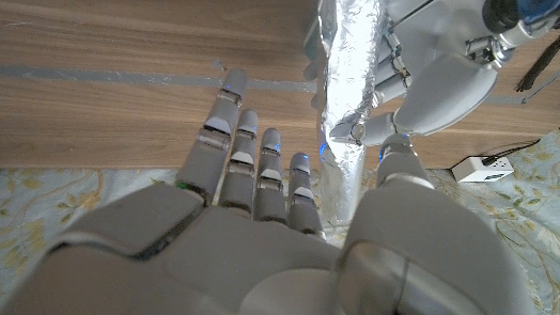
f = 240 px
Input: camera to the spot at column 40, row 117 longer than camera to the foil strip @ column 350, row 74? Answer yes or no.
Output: Yes.
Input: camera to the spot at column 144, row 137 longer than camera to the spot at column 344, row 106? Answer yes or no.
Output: Yes.
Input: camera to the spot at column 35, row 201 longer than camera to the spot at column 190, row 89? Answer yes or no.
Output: Yes.
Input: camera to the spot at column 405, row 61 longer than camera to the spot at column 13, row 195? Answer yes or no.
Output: No.
